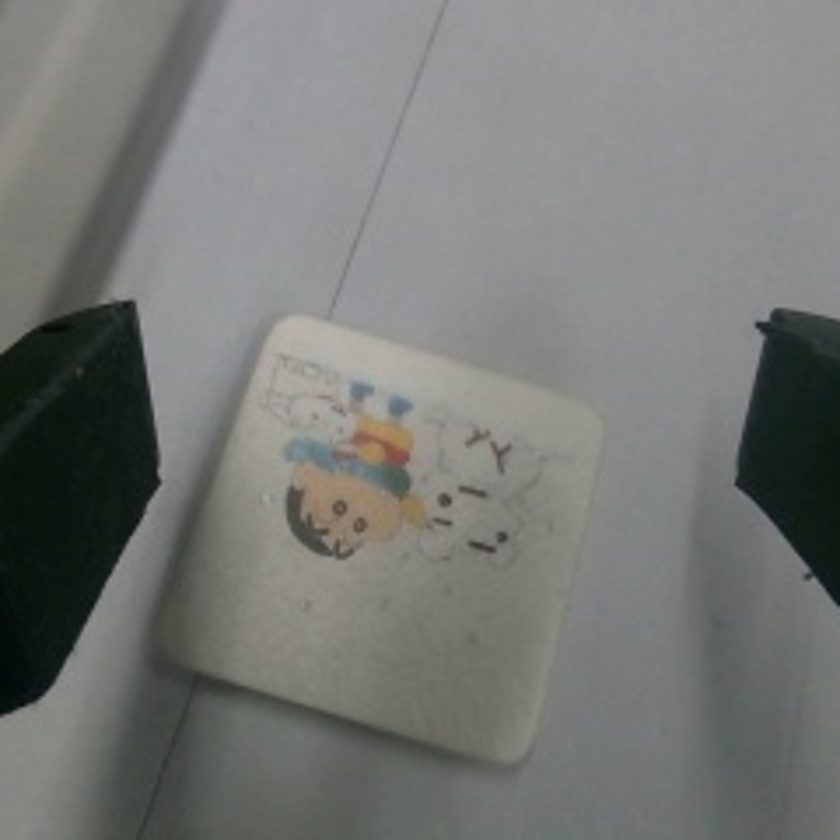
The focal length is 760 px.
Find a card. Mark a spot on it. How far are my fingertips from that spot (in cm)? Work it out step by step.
Where the fingertips would meet: at (432, 387), depth ≈ 10.8 cm
Card: at (369, 596), depth ≈ 11.4 cm
Ahead = object depth - fingertip depth = 11.4 - 10.8 = 0.6 cm
Right of the fingertips ≈ -0.9 cm
Down from the fingertips ≈ 3.1 cm
Straight-line distance = √(ahead² + right² + down²) = √(0.6² + (-0.9)² + 3.1²) = 3.3 cm
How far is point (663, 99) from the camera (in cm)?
14.8
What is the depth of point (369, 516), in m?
0.117
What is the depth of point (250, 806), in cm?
11.1
